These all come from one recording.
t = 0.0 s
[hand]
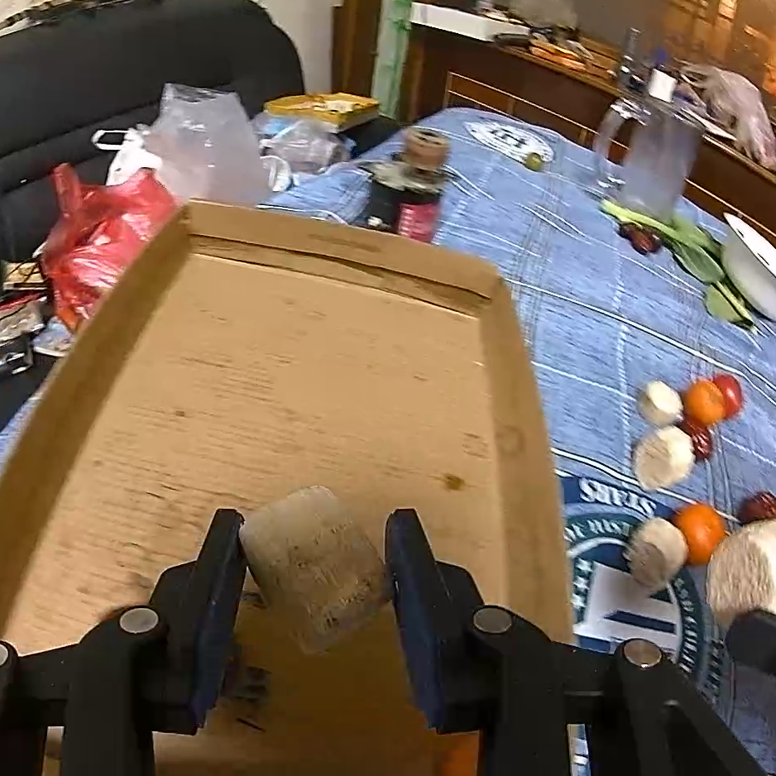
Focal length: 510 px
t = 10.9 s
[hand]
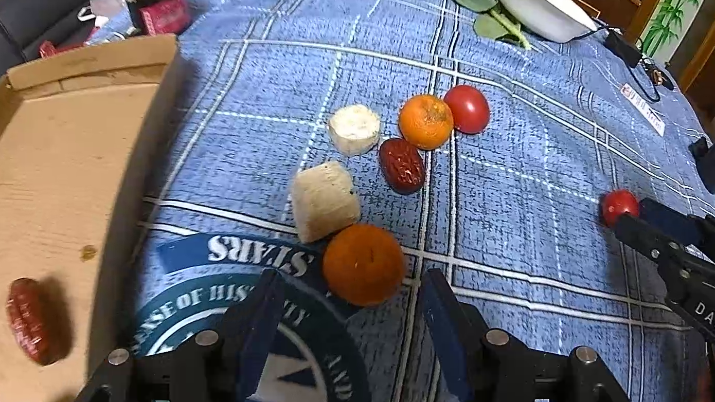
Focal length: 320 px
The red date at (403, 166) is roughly 0.022 m across.
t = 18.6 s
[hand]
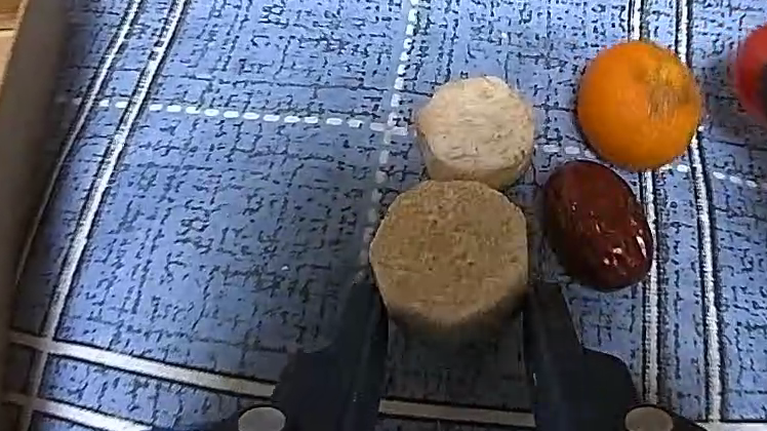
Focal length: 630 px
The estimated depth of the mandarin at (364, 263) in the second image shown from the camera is 0.120 m.
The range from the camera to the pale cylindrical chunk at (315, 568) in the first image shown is 0.102 m.
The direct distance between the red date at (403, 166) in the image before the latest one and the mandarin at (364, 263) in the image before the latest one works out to 0.059 m.
